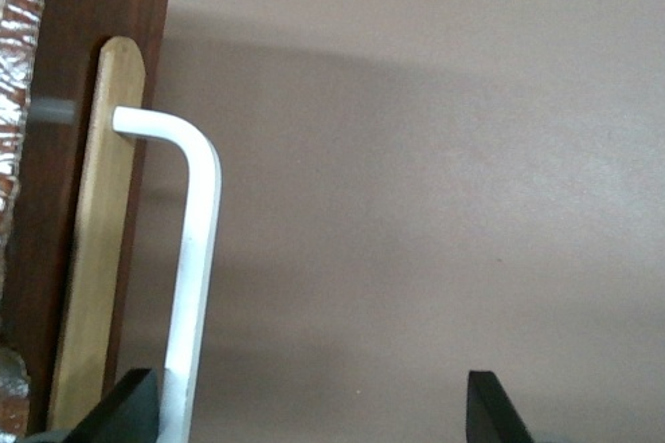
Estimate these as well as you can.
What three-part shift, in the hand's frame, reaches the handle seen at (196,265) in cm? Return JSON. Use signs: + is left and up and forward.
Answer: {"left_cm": 3.2, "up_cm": 4.6, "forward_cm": -1.4}
